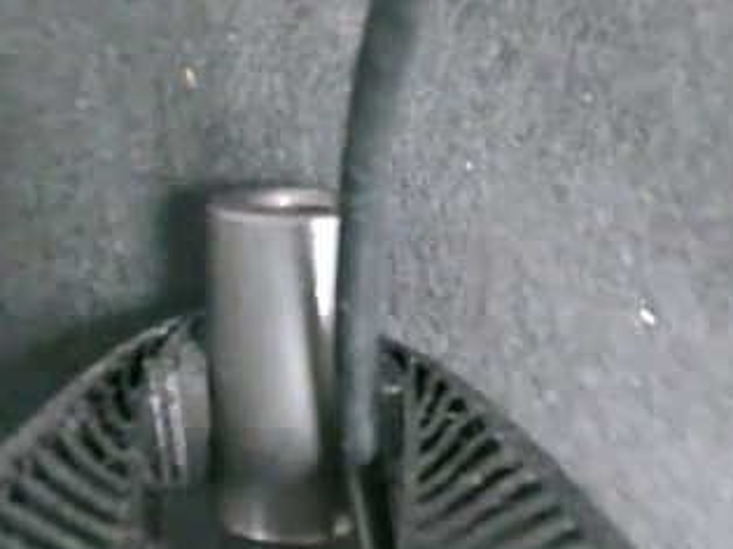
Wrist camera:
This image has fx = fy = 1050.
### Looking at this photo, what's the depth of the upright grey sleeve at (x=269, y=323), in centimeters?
roughly 10.6 centimeters

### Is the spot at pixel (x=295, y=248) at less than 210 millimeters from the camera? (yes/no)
yes

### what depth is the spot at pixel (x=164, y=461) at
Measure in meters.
roughly 0.109 meters

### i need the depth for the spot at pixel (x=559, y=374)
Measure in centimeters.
roughly 11.8 centimeters

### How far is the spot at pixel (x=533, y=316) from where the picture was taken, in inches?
roughly 4.6 inches

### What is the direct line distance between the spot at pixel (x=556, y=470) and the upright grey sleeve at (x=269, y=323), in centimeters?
roughly 3.1 centimeters

